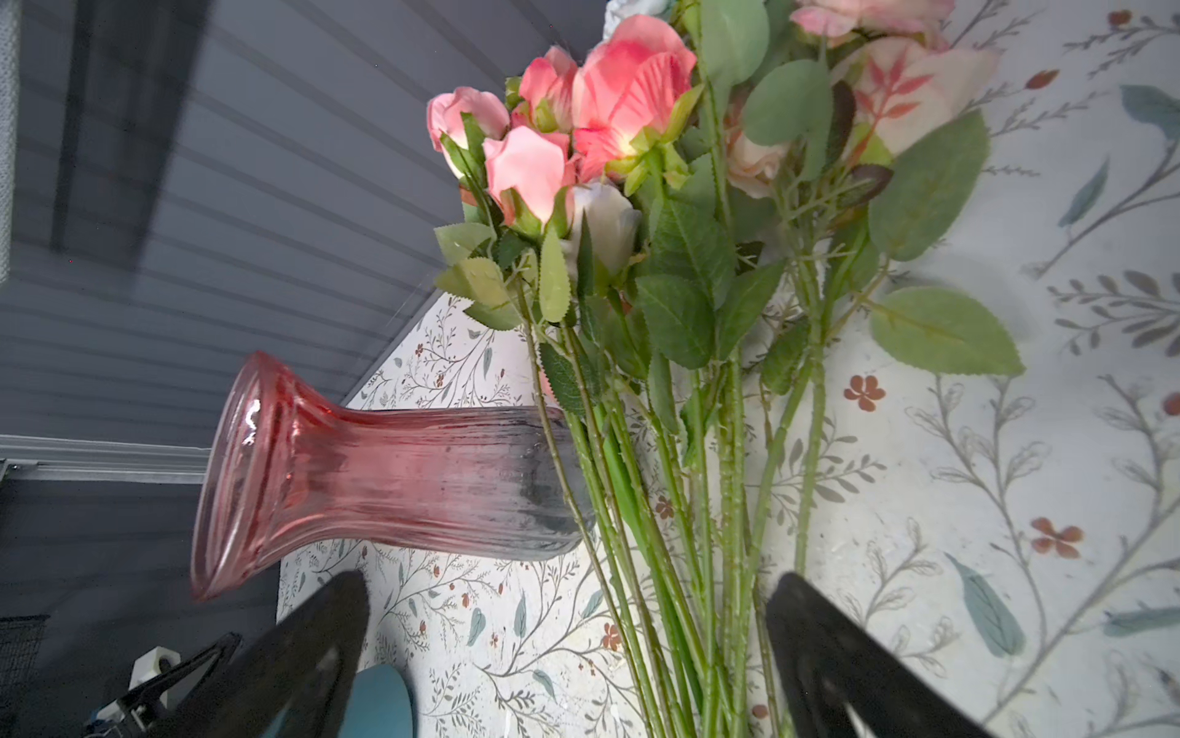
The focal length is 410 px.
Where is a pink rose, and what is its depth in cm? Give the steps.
Pixel: (633, 80)
Edges: (587, 61), (649, 126)
Size in pixels = sqrt((649 - 587)^2 + (126 - 61)^2) = 90 px
Physical size ≈ 4.2 cm
Distance from the camera = focal length * physical size / size in pixels = 410 * 4.2 / 90 = 19.1 cm
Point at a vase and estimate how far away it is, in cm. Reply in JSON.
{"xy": [440, 480], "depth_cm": 22.6}
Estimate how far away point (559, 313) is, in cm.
22.5
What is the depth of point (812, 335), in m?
0.196
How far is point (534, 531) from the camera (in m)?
0.260
